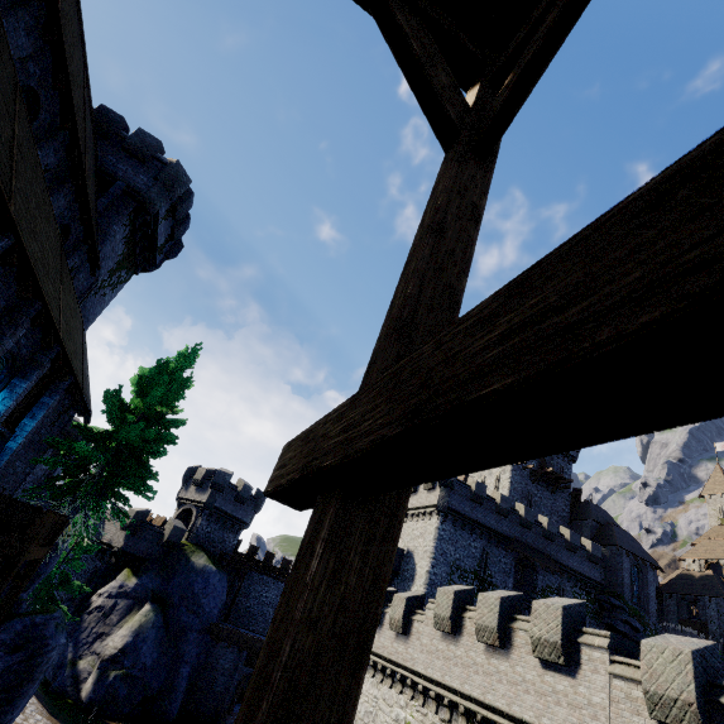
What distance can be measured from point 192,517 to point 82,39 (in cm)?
3454

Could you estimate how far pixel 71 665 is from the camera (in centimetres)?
2492

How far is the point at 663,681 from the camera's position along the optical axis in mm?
10844

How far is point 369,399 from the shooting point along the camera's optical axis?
145cm

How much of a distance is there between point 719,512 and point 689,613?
2017 cm

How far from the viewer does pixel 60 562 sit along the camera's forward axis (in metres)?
27.7

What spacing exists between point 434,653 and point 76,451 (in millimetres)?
18973

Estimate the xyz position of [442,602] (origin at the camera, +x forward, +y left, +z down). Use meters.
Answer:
(19.36, -3.90, 11.72)

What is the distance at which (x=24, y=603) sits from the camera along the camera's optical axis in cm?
1507

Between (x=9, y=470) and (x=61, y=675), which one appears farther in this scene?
(x=61, y=675)

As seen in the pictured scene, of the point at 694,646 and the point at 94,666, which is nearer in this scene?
the point at 694,646

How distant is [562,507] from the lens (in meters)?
49.8

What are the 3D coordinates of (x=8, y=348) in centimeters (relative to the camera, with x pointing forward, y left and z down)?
(1080, 968, -36)

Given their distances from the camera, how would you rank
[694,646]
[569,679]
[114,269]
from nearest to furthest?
[694,646] < [569,679] < [114,269]

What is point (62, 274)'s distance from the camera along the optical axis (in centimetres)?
1431

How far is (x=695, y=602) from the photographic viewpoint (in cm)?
4499

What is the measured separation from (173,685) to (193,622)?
3.95 m

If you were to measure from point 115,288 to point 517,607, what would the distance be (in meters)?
27.9

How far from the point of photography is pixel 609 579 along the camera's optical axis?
42.2 metres

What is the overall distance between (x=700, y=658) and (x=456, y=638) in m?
9.99

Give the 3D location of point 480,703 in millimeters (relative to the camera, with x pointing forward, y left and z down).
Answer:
(15544, -4648, 13448)

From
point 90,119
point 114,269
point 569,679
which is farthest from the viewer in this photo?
point 114,269

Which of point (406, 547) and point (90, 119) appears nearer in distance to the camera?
point (90, 119)
